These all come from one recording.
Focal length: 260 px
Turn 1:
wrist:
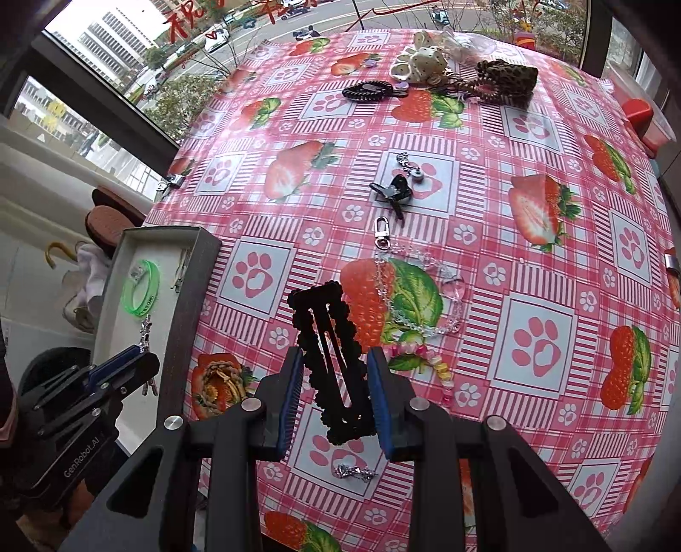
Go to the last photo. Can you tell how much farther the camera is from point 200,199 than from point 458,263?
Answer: About 117 mm.
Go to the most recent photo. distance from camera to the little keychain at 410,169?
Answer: About 219 mm.
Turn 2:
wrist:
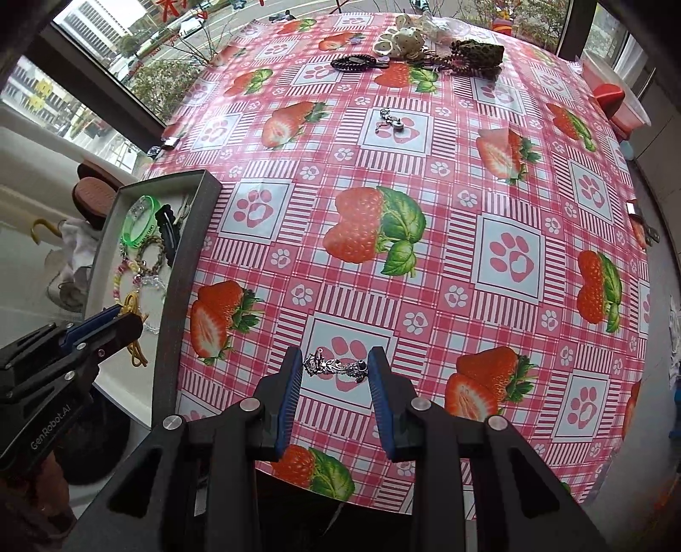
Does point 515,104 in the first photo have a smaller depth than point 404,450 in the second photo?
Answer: No.
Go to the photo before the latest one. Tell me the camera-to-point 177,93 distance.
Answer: About 2971 mm.
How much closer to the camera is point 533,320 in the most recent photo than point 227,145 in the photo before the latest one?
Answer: 141 mm.
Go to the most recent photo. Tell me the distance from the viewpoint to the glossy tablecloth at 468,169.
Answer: About 218 mm.
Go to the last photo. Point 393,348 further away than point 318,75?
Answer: No.
